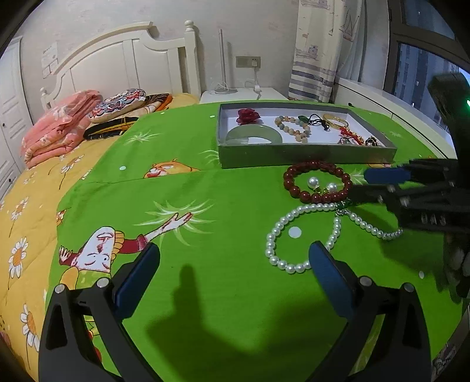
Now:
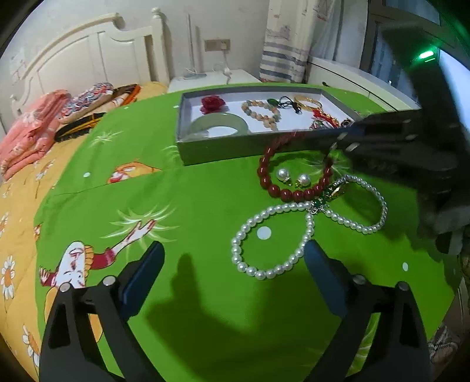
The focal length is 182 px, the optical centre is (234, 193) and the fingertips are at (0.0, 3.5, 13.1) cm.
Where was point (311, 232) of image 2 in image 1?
[337, 233]
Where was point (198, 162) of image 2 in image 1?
[236, 166]
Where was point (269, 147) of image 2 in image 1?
[301, 158]
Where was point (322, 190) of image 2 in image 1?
[346, 195]
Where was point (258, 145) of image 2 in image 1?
[291, 155]
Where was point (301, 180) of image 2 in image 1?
[329, 188]
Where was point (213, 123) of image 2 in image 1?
[249, 133]
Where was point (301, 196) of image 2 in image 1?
[328, 199]
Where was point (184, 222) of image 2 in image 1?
[221, 217]
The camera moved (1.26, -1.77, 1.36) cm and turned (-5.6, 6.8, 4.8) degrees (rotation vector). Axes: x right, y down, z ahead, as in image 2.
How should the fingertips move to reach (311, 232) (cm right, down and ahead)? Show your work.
Match in image 1: (337, 233)
Lens distortion: large, but it has little effect on this depth
Without the rotation = (337, 233) rotated by (5.6, -6.8, -4.8) degrees = (311, 206)
Parallax in y = 206 − 232 = -26 px
Pixels from centre = 206 − 193 = 13 px
Depth = (focal length × move down − pixels from centre × move ahead) ÷ parallax = (182 × (-1.77) − 13 × 1.36) ÷ (-26) = (-322.14 − 17.68) ÷ (-26) = -339.82 ÷ (-26) = 13.1 cm
Right of the camera ≈ 6.1 cm
Down from the camera ≈ 3.1 cm
Offset = (right, down, depth) − fingertips = (6.1, 3.1, 13.1) − (0.0, 3.5, 13.1) = (6.1, -0.4, 0.0) cm
Between the fingers? no
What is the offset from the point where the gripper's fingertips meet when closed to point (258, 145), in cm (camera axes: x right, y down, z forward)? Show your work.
Match in image 1: (291, 155)
Lens distortion: too large to triangulate
Estimated depth ≈ 19.4 cm
Right of the camera = (x − centre x) × depth ÷ focal length = (258 − 234) × 19.4 ÷ 182 = 2.6 cm
Down from the camera = (y − centre y) × depth ÷ focal length = (145 − 193) × 19.4 ÷ 182 = -5.1 cm
Offset = (right, down, depth) − fingertips = (2.6, -5.1, 19.4) − (0.0, 3.5, 13.1) = (2.6, -8.6, 6.3) cm
Between the fingers? no
